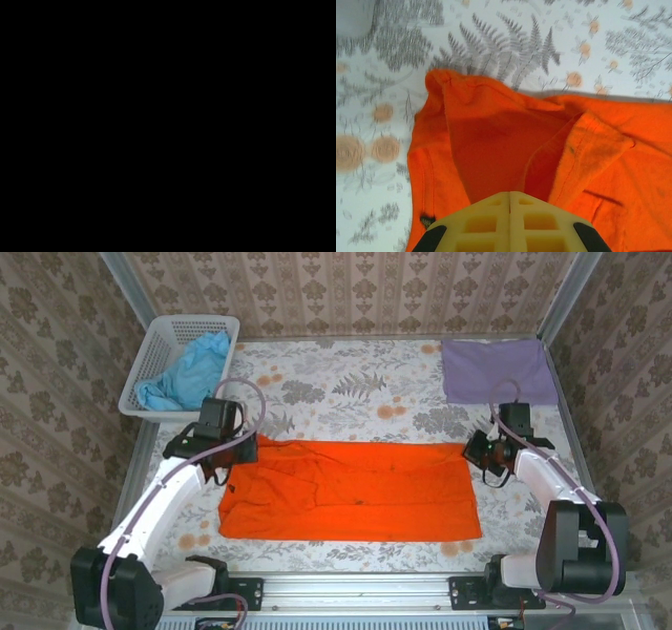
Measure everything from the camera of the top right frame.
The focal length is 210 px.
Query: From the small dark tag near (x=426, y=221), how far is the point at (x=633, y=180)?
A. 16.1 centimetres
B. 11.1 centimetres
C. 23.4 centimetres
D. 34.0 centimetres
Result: C
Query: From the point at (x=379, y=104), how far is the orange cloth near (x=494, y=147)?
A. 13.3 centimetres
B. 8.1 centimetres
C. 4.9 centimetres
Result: A
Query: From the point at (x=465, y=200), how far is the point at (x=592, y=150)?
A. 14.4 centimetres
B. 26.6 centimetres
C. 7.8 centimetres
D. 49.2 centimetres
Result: A
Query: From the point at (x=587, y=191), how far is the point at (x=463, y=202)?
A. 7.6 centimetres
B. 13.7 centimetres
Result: B
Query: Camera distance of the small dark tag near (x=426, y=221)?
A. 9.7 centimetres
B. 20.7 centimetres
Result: B
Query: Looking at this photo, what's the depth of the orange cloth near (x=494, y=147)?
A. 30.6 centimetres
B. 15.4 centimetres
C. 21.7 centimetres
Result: C
